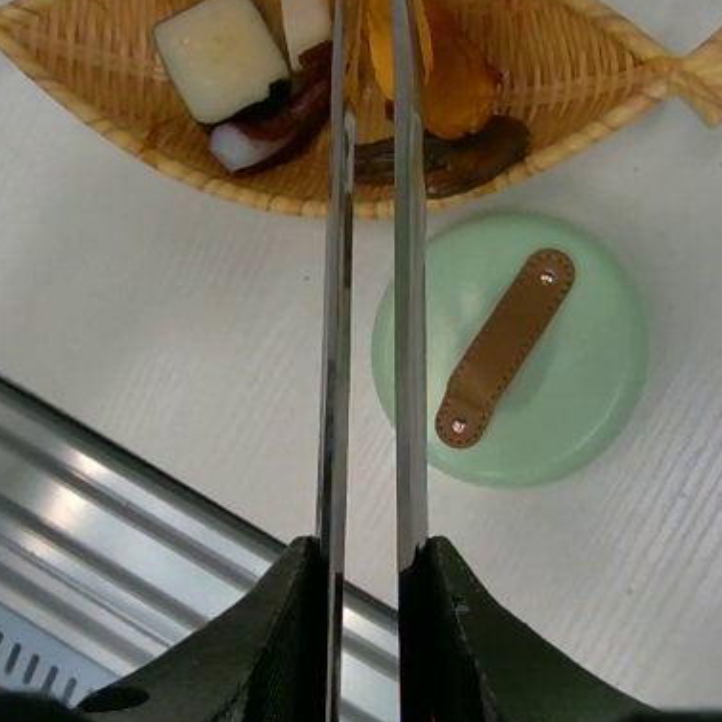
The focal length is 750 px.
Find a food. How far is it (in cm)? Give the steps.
Location: (225, 64)
Opposite edges: (172, 81), (268, 33)
Span in the image = √((268 − 172)² + (81 − 33)²) = 107 px
Actual span ≈ 4.0 cm
Depth = focal length × actual span ÷ span in the image = 750 × 4.0 ÷ 107 = 28.0 cm
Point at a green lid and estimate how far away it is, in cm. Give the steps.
Location: (573, 395)
Opposite edges: (537, 215), (537, 483)
Span in the image = 483 − 215 = 268 px
Actual span ≈ 10.2 cm
Depth = focal length × actual span ÷ span in the image = 750 × 10.2 ÷ 268 = 28.5 cm
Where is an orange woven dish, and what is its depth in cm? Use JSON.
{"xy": [586, 73], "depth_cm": 26.1}
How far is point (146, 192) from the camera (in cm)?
32.7
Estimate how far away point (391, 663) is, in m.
0.330
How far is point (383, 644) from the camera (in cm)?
33.1
